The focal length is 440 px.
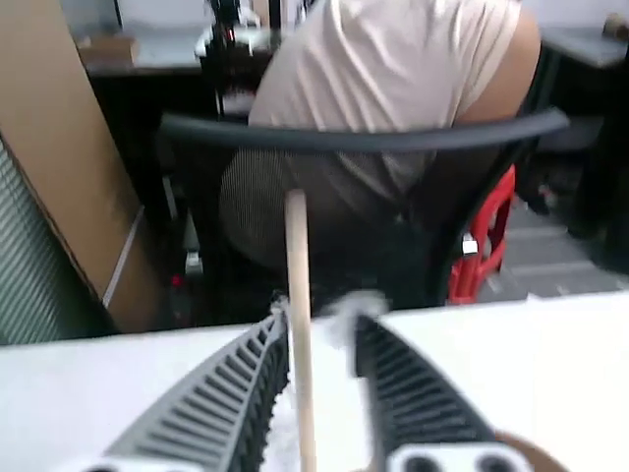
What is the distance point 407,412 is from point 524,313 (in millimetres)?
466

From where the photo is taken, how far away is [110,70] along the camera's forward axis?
1.374m

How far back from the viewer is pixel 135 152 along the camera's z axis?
158.5 cm

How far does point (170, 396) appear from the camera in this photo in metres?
0.090

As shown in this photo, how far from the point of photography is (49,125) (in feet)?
3.374

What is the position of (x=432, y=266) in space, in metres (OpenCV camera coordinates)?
(0.220, 0.056, 0.827)

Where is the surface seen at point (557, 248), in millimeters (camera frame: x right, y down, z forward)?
(1057, 50, 1942)

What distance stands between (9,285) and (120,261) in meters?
0.469

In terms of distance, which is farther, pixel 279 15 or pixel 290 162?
pixel 279 15

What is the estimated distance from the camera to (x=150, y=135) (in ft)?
5.423

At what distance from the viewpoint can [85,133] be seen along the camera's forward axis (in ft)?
3.950

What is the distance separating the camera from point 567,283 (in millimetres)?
1755

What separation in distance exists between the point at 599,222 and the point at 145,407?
7.464 ft

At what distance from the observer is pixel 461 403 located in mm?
88

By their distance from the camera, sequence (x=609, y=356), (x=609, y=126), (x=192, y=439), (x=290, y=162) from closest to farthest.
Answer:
(x=192, y=439) → (x=609, y=356) → (x=290, y=162) → (x=609, y=126)

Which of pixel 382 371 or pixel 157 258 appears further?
pixel 157 258

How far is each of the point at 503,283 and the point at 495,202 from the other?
0.423m

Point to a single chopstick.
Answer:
(297, 295)
